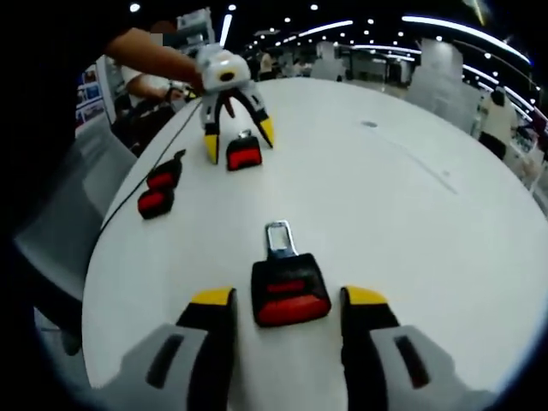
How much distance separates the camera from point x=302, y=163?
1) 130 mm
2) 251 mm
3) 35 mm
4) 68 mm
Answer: 2) 251 mm
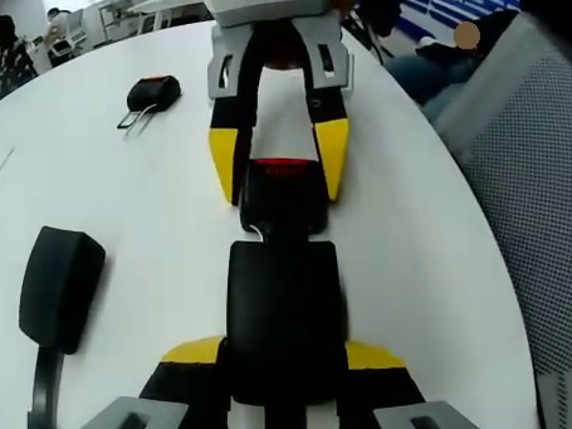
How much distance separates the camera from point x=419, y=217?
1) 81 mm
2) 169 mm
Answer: 2) 169 mm
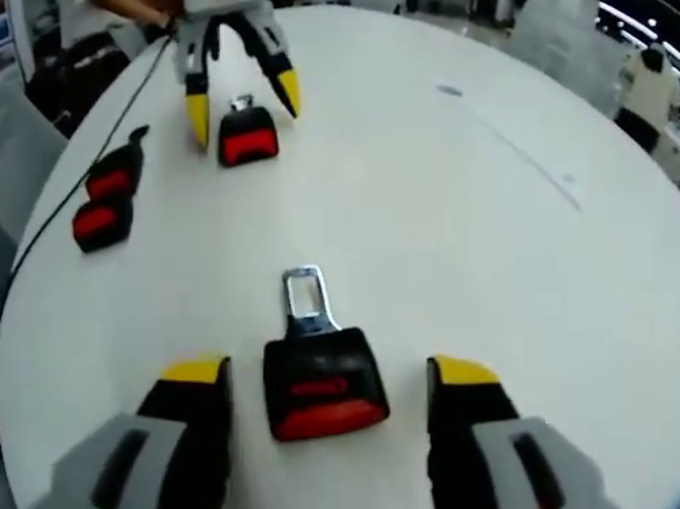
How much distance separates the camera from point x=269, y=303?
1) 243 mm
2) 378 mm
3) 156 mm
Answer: 3) 156 mm
